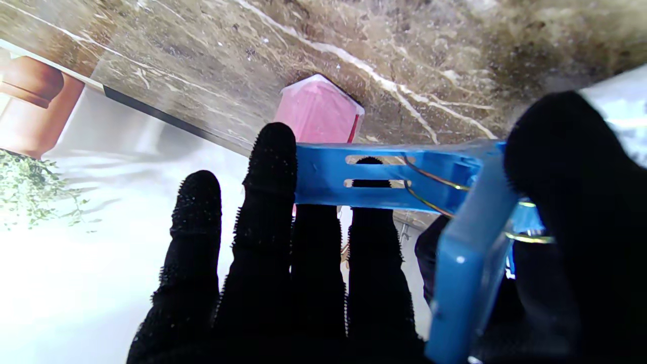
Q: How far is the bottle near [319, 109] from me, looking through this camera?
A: about 8.0 in
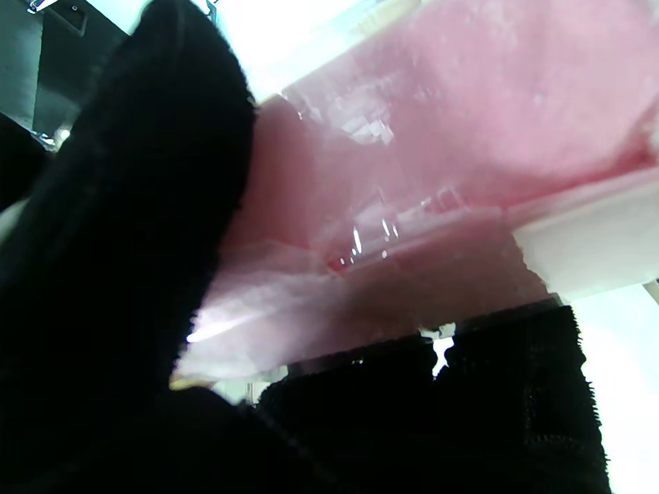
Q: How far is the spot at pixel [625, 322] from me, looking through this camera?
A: about 17.0 in
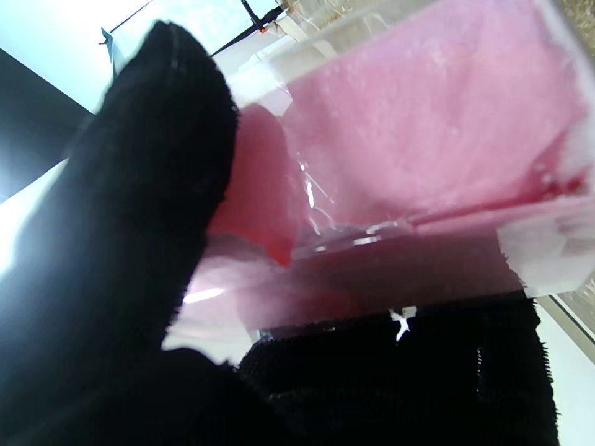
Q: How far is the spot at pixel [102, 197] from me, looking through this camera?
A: about 2.3 in
